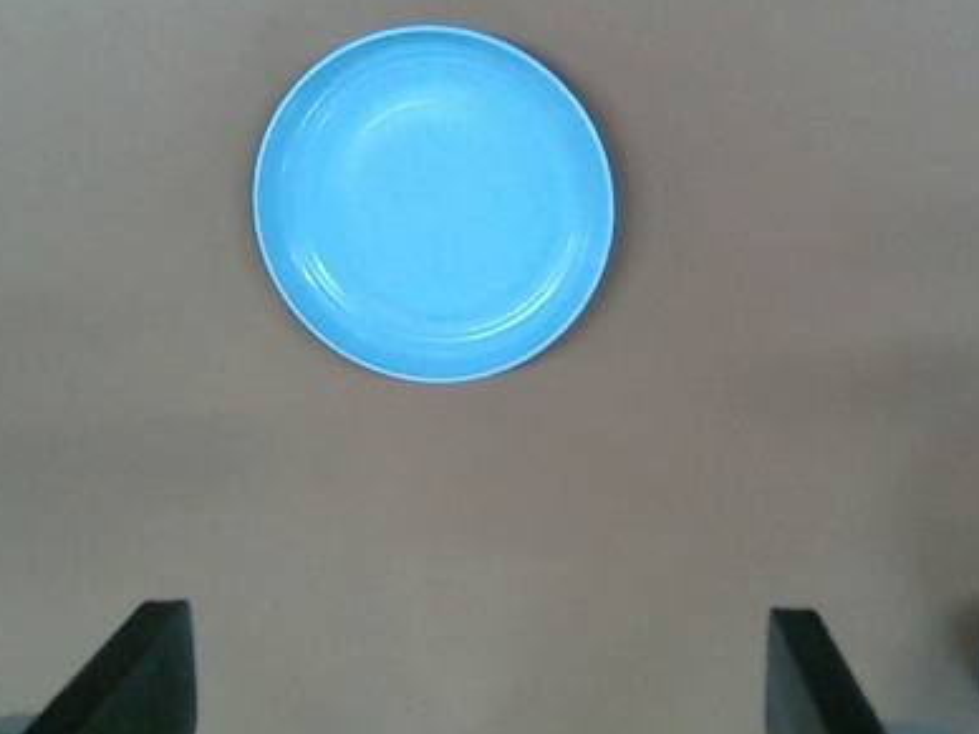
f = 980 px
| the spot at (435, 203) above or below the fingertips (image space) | above |
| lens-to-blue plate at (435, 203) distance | 0.557 m |
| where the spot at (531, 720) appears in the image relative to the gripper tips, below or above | below |
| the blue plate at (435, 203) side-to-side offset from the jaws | left by 0.053 m |
